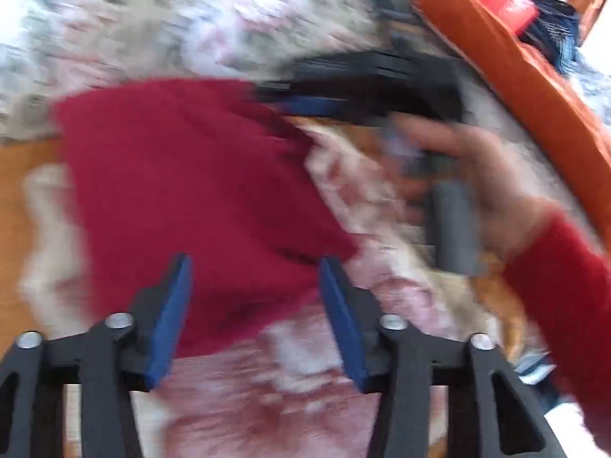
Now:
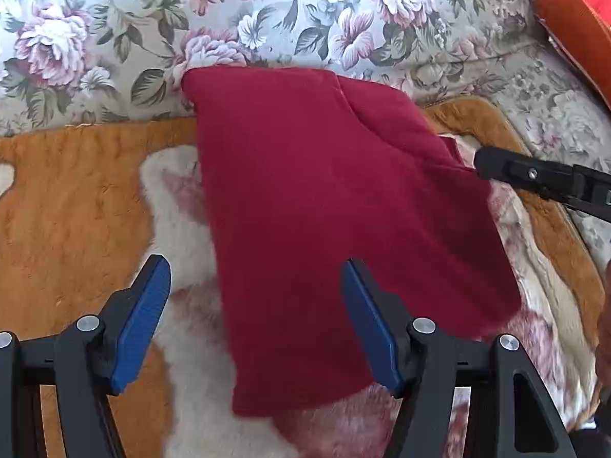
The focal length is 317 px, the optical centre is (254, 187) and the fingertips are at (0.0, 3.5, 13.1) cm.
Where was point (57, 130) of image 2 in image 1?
out of view
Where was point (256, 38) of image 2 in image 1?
[121, 59]
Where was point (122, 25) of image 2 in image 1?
[8, 58]
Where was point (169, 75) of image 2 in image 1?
[48, 99]
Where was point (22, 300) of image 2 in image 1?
out of view
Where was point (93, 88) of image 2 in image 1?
out of view
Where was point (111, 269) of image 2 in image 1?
[8, 275]
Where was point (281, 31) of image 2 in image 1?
[143, 50]
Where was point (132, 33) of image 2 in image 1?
[17, 65]
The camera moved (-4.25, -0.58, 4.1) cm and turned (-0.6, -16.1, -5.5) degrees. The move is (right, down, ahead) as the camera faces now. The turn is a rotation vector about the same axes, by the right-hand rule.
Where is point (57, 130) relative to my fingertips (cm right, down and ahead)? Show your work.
In image 1: out of view, so can't triangulate
Depth ≈ 26.7 cm
Right of the camera ≈ -19.5 cm
Down from the camera ≈ -5.7 cm
From the fingertips = (right, down, depth) - fingertips = (-19.5, -5.7, 26.7) - (0.0, 3.5, 13.1) = (-19.5, -9.2, 13.6) cm
Would closing now pinch that exact spot? no
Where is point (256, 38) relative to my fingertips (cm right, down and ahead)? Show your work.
In image 1: (121, 59)
Lens distortion: too large to triangulate
Depth ≈ 27.7 cm
Right of the camera ≈ 0.2 cm
Down from the camera ≈ -14.1 cm
From the fingertips = (right, down, depth) - fingertips = (0.2, -14.1, 27.7) - (0.0, 3.5, 13.1) = (0.2, -17.6, 14.6) cm
Would closing now pinch that exact spot? no
